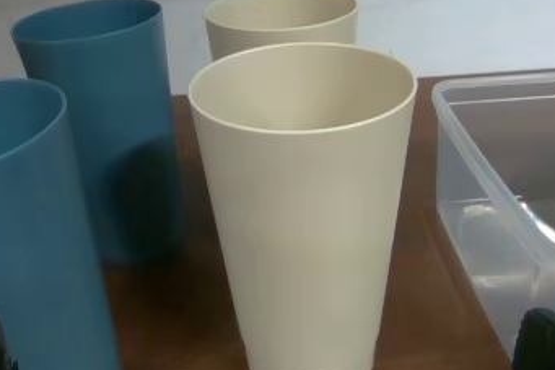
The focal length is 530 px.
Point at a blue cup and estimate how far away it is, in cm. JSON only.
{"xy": [91, 44], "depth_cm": 28.2}
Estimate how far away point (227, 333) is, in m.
0.317
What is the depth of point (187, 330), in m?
0.322
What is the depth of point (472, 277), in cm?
33.6
